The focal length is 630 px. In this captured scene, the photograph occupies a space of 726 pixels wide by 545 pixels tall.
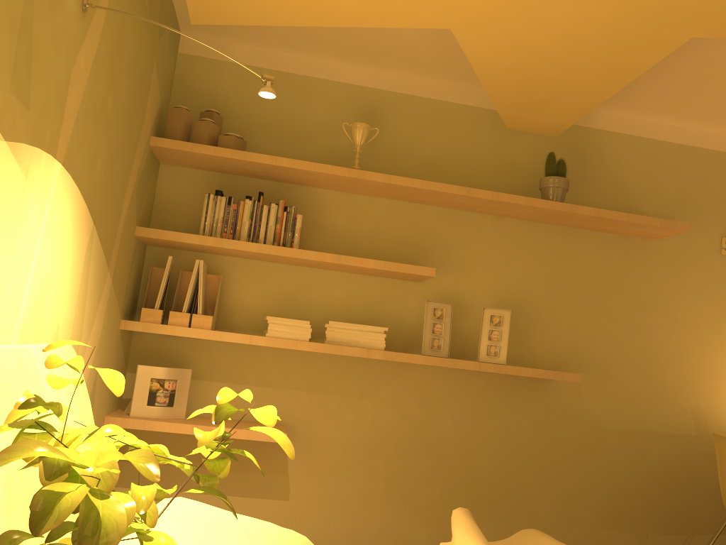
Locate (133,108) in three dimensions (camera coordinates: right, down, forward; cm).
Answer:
(-86, -61, 236)

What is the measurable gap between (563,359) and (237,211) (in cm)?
181

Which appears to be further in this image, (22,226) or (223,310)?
(223,310)

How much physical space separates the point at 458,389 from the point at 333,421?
2.11 ft

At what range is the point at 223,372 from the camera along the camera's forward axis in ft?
9.75

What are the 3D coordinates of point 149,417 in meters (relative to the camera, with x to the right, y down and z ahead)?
(-0.91, 0.62, 2.68)

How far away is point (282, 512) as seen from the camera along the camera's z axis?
2954mm

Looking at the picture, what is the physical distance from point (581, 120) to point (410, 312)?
4.65 feet

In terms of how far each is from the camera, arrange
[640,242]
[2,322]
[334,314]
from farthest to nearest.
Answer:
[640,242] → [334,314] → [2,322]

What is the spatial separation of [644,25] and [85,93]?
5.87 feet

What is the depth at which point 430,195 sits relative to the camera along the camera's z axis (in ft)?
9.90

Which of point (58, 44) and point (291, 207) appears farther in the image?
point (291, 207)

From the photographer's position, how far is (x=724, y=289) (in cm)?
345

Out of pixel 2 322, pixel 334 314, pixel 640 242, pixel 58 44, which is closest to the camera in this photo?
pixel 2 322

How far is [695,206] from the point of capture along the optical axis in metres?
3.47

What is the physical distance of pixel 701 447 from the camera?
3.34 m

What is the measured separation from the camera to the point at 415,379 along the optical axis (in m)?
3.12

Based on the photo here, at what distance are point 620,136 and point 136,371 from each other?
2746mm

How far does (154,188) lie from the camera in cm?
296

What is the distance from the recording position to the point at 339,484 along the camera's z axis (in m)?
3.01

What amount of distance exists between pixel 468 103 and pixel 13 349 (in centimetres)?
257

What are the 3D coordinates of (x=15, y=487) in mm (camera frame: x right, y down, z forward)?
(-651, 403, 1178)

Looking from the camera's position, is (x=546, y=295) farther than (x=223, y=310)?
Yes
